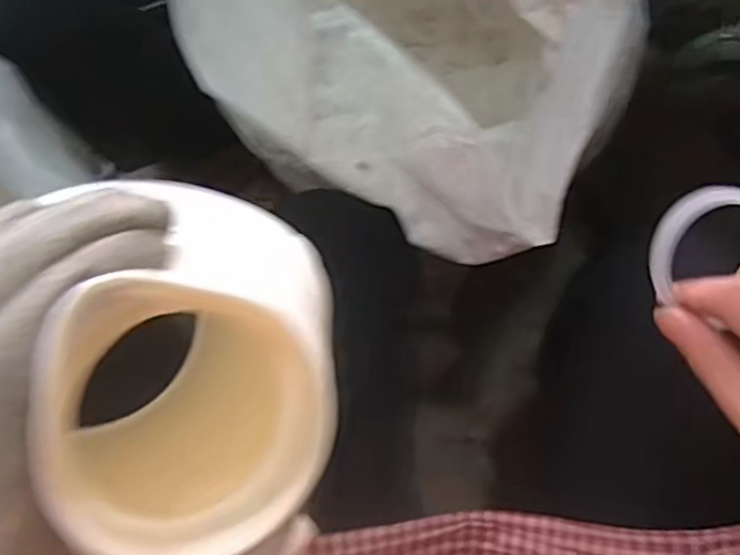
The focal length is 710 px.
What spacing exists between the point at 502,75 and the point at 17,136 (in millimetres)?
416

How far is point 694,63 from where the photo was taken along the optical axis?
1.006m

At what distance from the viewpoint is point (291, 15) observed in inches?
17.36

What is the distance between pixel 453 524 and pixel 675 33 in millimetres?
876

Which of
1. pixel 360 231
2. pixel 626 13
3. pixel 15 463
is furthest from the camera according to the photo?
pixel 360 231

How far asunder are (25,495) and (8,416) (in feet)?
0.064

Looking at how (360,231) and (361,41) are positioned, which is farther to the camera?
(360,231)

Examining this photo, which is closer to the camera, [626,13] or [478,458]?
[626,13]

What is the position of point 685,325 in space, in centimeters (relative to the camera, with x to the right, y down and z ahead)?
(13.4, 2.0, 29.1)

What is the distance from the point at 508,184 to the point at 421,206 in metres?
0.064

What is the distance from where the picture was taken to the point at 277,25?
0.441m

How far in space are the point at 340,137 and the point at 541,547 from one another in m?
0.299

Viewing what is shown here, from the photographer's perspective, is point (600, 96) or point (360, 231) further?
point (360, 231)

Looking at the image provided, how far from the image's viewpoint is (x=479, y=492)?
2.775ft

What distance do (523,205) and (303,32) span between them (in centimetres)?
18.5

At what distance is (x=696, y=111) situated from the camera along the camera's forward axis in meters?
1.013

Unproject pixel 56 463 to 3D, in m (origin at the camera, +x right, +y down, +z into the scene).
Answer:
(-0.074, 0.044, 0.181)

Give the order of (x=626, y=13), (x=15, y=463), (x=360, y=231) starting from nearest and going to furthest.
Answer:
1. (x=15, y=463)
2. (x=626, y=13)
3. (x=360, y=231)

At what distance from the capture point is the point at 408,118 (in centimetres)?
49.8

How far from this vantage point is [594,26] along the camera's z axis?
47.1 cm

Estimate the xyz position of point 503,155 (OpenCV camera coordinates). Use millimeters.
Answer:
(95, -86, 490)

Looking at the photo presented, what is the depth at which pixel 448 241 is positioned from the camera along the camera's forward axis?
520 millimetres

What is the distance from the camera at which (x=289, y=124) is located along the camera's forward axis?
18.49 inches
